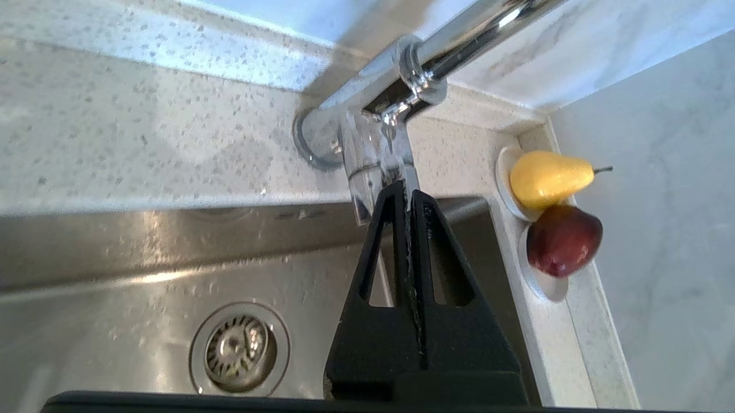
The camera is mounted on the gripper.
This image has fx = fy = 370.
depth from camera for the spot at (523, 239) Looks like 0.452 m.
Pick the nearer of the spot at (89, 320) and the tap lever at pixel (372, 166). That's the tap lever at pixel (372, 166).
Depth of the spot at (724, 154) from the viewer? Maybe 0.391 m.
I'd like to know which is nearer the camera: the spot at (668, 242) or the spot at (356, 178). Closer: the spot at (356, 178)
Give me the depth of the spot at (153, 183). Around 0.209 m.
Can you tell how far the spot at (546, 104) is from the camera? Around 0.491 m.
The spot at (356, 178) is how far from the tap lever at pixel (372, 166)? 0.014 m or so.
